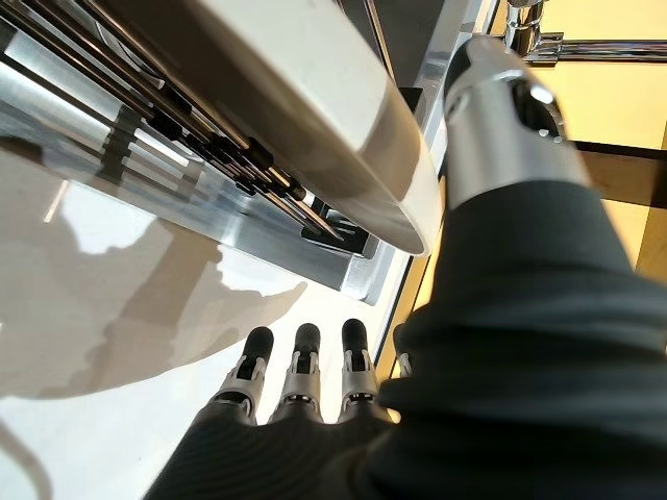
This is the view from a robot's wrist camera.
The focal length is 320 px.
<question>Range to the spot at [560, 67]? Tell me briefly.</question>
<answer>45.7 cm from the camera.</answer>
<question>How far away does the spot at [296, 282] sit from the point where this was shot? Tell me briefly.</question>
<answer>Its depth is about 24.2 cm.</answer>
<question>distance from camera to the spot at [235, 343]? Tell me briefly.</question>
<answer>19.4 cm or so.</answer>
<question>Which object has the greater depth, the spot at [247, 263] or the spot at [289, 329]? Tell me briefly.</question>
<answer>The spot at [289, 329] is deeper.</answer>
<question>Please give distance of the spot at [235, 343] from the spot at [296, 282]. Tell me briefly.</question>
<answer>It comes to 6.5 cm.</answer>
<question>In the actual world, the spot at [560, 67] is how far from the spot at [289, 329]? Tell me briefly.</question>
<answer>It's about 52.6 cm.</answer>
